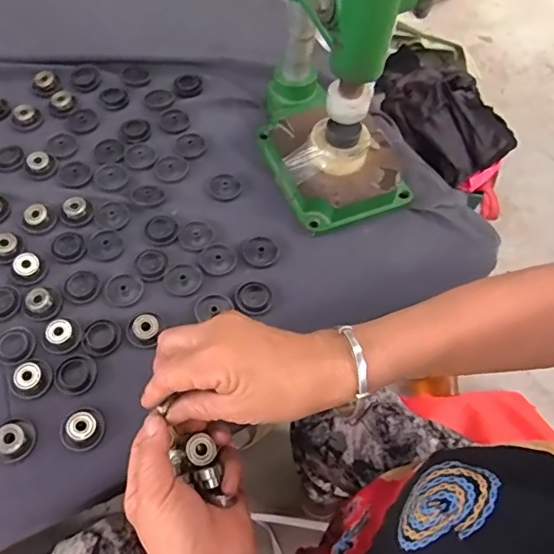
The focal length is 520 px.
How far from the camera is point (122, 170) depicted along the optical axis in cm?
53.6

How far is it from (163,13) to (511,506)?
26.12 inches

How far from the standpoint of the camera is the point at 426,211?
52.9cm

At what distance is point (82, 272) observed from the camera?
47.2 centimetres

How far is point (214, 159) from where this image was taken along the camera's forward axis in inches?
21.75

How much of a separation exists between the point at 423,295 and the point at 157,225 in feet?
0.88

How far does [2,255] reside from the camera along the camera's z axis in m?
0.47

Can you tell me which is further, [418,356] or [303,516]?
[303,516]

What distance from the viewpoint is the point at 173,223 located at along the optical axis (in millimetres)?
503

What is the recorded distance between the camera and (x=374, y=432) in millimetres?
493

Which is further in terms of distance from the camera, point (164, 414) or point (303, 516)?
point (303, 516)

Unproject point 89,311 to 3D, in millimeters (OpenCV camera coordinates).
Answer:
(-166, 31, 450)

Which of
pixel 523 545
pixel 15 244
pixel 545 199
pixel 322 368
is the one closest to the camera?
pixel 523 545

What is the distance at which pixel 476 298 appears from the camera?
36.0 cm

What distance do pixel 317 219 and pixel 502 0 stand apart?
4.602ft

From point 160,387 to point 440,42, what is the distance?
1.22m

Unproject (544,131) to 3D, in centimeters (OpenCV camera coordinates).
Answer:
(64.4, -35.0, 129.8)

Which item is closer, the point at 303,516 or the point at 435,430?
the point at 435,430

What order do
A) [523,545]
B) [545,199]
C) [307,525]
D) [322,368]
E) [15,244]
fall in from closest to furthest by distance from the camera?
[523,545], [322,368], [15,244], [307,525], [545,199]

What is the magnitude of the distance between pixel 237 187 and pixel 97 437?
27.4 centimetres

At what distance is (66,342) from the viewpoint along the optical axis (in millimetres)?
434

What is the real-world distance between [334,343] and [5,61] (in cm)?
53.8

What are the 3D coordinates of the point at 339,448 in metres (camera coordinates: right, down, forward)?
(0.060, 0.168, 0.500)
